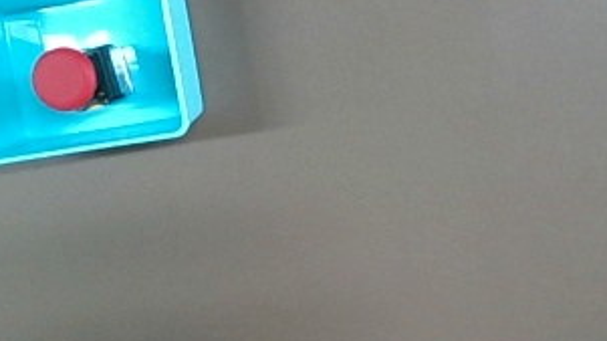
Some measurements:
How broad is the red button at 67,81?
3.7 cm.
Estimate how far from the lens the red button at 67,81 is.
46.5 cm.
